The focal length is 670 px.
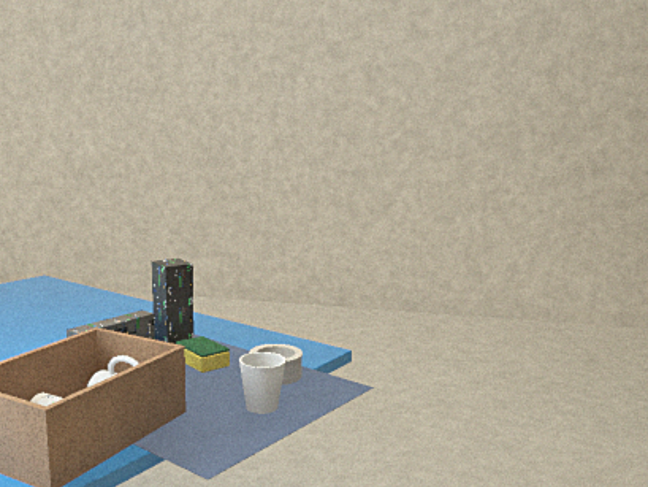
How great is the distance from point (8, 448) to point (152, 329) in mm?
524

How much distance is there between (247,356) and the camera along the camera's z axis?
1172mm

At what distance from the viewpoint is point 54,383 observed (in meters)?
1.10

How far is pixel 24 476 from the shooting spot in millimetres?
881

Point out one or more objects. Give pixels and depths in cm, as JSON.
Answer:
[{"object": "cup", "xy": [262, 381], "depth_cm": 111.7}, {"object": "sponge", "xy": [205, 354], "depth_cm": 130.7}, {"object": "box", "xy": [173, 300], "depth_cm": 139.0}]

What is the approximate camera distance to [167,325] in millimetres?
1390

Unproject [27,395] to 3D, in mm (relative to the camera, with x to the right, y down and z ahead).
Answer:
(-481, 248, 1049)

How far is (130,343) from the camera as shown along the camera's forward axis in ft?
3.77

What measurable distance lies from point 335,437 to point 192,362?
1.51 m

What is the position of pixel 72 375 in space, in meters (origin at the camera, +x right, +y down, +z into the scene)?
(-0.440, 0.231, 1.134)

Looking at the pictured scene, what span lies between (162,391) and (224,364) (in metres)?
0.28

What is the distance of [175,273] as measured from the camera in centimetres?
138.4

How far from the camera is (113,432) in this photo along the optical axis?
964 millimetres

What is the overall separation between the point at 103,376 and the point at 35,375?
0.11 metres

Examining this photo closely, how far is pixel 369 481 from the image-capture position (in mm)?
2370
